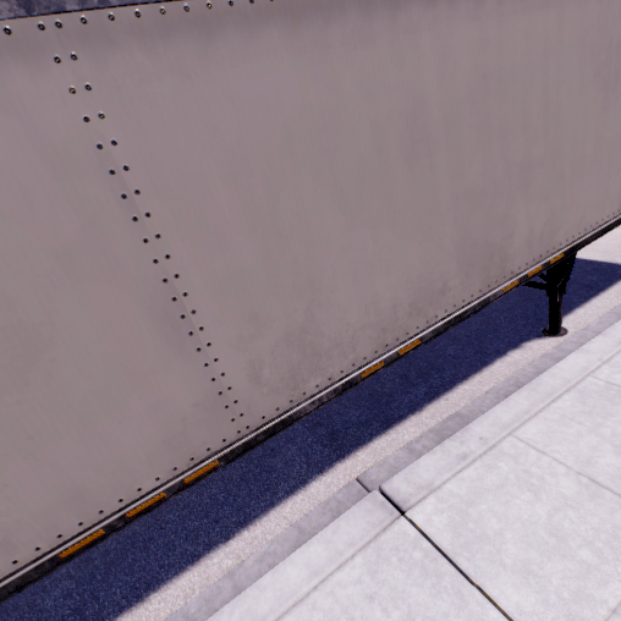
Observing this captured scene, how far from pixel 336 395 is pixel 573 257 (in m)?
3.68

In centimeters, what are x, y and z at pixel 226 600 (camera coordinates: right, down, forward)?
(-63, 222, 288)

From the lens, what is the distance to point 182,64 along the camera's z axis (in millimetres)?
2177

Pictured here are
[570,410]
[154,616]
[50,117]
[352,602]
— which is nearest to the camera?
[50,117]

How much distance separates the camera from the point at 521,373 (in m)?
4.35

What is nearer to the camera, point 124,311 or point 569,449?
point 124,311

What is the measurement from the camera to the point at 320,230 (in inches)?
109

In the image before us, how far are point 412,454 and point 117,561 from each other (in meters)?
2.92

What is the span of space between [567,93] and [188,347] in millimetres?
4072

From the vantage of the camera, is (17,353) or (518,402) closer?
(17,353)

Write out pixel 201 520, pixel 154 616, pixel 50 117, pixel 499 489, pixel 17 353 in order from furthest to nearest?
pixel 201 520 → pixel 154 616 → pixel 499 489 → pixel 17 353 → pixel 50 117

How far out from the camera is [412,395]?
456 cm

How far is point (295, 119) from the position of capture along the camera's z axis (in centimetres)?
251

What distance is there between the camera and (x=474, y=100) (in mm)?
3141

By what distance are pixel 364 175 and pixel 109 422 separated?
2317mm

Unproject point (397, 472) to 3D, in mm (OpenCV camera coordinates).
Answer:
(815, 1507, 3458)

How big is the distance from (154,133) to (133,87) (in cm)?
21

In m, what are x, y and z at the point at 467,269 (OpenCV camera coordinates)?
(1.48, -0.37, 3.58)

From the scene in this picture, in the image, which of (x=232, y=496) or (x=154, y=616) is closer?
(x=154, y=616)

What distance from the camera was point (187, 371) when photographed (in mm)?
2562

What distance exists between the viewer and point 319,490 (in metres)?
3.61

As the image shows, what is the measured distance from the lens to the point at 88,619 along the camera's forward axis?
319 centimetres

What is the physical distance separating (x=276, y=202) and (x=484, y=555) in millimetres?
2694
